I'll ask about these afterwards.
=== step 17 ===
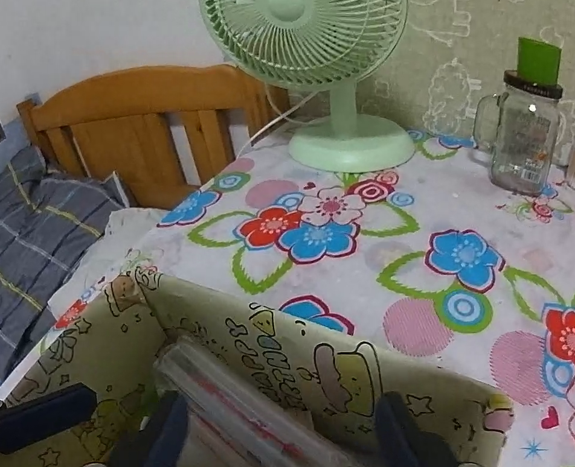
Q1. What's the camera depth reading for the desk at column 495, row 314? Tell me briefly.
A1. Roughly 26cm from the viewpoint.

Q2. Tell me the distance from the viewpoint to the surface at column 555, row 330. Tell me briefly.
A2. About 23cm from the camera.

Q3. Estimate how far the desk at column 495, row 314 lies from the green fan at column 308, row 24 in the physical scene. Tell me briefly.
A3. They're about 31cm apart.

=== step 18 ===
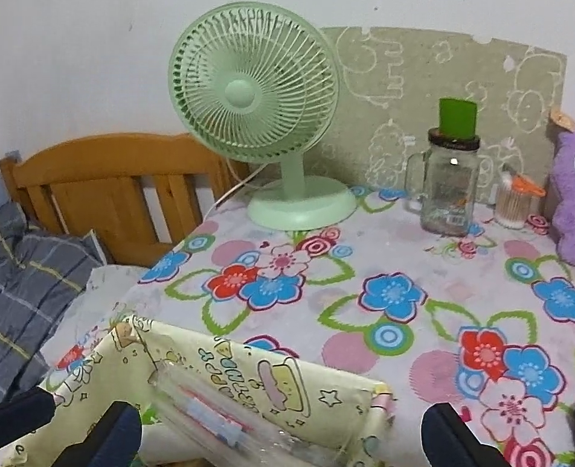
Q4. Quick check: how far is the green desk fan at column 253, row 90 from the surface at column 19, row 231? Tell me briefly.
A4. They're about 103cm apart.

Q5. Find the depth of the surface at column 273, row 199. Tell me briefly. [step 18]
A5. Its depth is about 59cm.

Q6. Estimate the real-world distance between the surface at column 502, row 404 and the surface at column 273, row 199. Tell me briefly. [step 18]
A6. 44cm or so.

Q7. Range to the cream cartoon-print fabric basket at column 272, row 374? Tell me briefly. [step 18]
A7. The camera is 21cm from the cream cartoon-print fabric basket at column 272, row 374.

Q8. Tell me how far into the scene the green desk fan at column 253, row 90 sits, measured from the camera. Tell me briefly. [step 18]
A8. 41cm.

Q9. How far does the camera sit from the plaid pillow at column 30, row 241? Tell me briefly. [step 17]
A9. It's 76cm away.

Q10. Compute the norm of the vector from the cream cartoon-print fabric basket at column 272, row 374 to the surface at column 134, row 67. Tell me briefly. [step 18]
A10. My estimate is 75cm.

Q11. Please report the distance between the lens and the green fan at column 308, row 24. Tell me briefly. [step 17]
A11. Roughly 32cm from the viewpoint.

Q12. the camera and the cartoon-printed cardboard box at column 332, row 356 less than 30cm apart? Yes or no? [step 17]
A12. yes

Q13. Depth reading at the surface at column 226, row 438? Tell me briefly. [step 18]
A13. Roughly 19cm from the viewpoint.

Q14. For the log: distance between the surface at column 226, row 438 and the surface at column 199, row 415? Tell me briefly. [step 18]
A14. Just about 2cm.

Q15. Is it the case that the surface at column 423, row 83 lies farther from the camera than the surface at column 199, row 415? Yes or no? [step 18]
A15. yes

